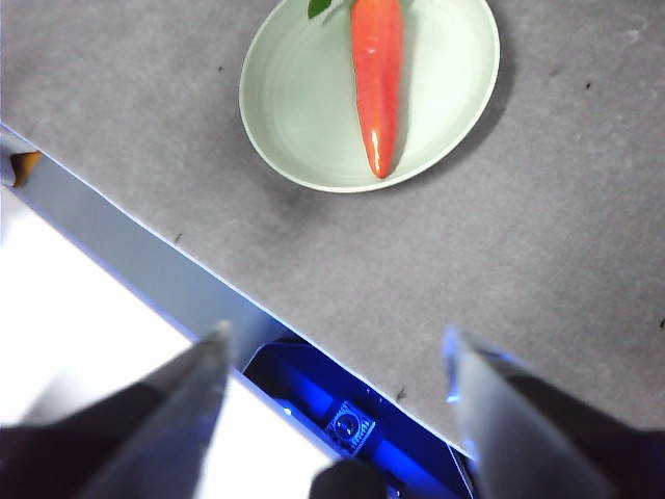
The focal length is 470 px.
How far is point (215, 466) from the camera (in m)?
0.326
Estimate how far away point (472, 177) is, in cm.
33.4
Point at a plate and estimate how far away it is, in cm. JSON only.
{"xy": [298, 113], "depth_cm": 38.8}
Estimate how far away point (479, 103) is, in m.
0.322
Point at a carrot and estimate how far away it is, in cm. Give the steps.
Position in the image: (375, 18)
Edge pixels: (356, 89), (398, 89)
Apparent size = 398 - 356 = 42 px
Physical size ≈ 3.1 cm
Distance from the camera = focal length * physical size / apparent size = 470 * 3.1 / 42 = 34.7 cm
